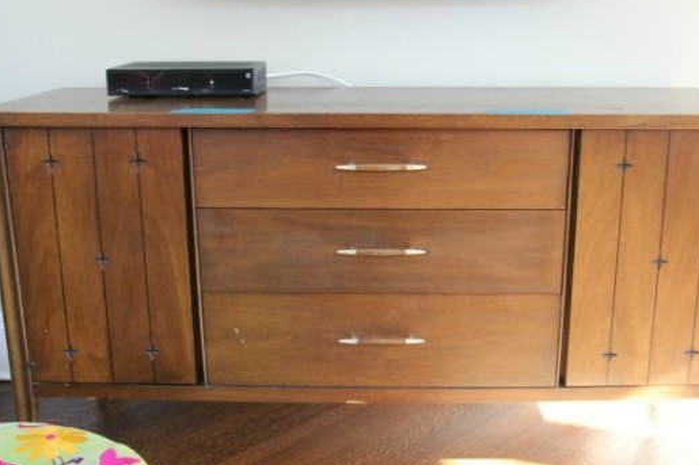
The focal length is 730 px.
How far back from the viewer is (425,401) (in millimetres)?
1497

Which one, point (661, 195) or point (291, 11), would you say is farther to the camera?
point (291, 11)

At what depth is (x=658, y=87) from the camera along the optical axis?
177 cm

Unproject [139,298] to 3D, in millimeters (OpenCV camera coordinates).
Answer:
(-420, 133, 1482)

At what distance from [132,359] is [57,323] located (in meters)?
0.17

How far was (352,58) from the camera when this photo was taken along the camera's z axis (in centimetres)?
182

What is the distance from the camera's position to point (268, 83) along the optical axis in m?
1.84

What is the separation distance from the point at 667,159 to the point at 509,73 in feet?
1.82

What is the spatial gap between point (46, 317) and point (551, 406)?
1.18 meters

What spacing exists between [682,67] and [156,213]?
129 centimetres

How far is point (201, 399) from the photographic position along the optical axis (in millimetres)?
1528

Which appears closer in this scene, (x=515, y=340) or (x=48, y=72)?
(x=515, y=340)

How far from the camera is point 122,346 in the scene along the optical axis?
151 cm

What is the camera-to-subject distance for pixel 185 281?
146 centimetres

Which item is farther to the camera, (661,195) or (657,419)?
(657,419)

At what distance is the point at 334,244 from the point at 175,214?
12.3 inches

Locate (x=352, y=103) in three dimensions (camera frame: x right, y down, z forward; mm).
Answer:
(6, -259, 1470)

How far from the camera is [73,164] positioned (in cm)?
142

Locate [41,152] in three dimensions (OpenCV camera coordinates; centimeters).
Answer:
(-59, -15, 142)

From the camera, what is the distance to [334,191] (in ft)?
4.57

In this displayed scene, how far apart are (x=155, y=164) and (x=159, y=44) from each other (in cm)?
56
